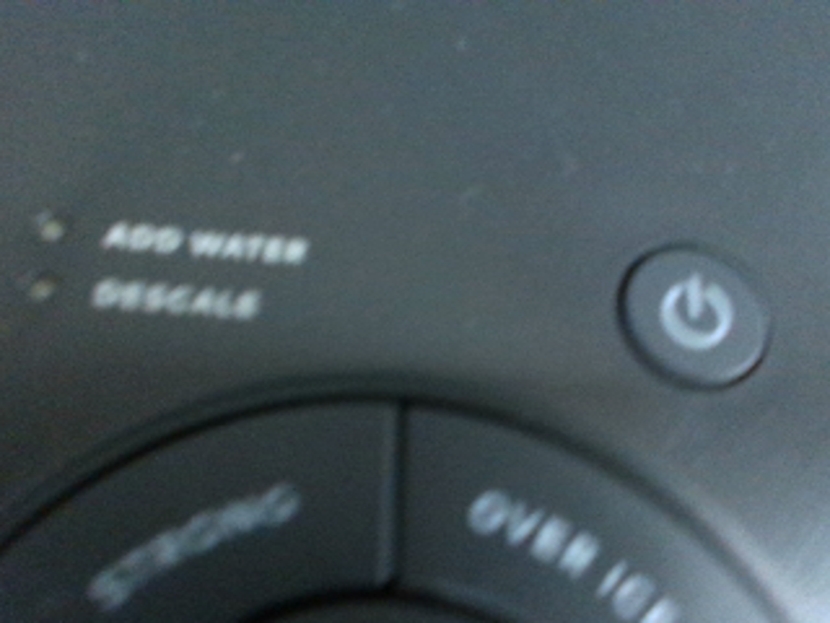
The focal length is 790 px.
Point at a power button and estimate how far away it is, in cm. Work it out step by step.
Pixel: (696, 317)
Edges: (640, 264), (748, 373)
Span in pixels = sqrt((748 - 640)^2 + (373 - 264)^2) = 153 px
True span: about 1.2 cm
Distance from the camera = focal length * true span / span in pixels = 790 * 1.2 / 153 = 6.2 cm
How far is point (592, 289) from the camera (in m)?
0.064
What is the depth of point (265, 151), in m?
0.065
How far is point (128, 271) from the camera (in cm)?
6.0
